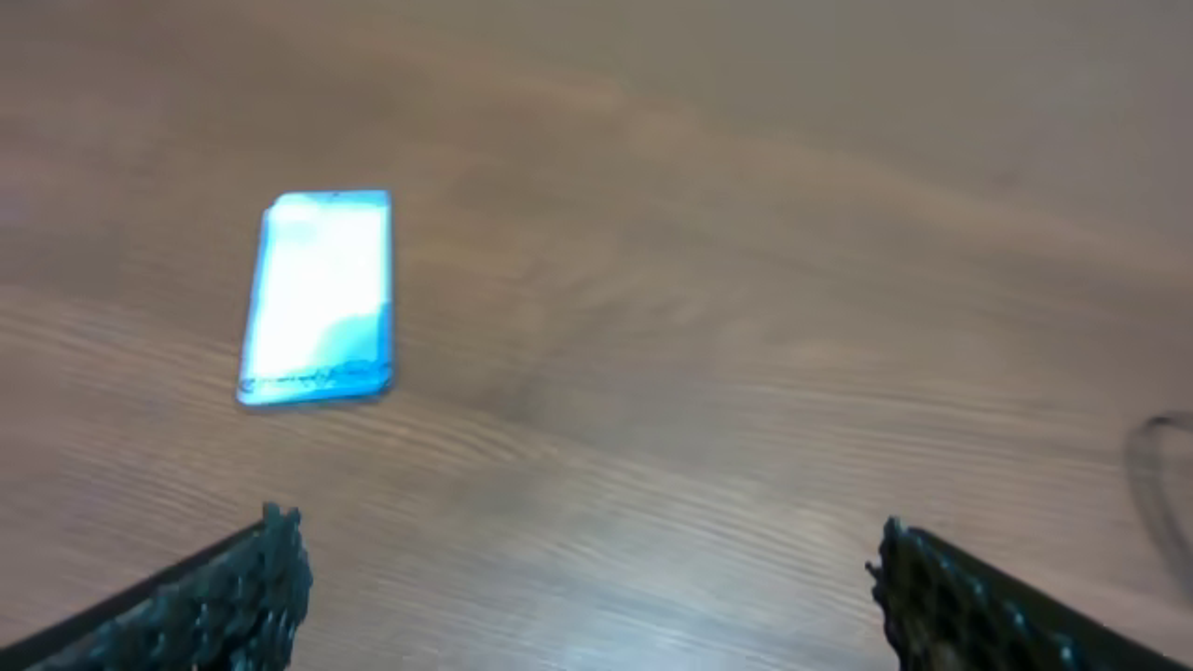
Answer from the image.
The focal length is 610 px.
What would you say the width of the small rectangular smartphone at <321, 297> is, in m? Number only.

0.083

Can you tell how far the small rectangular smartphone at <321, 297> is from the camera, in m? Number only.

0.359

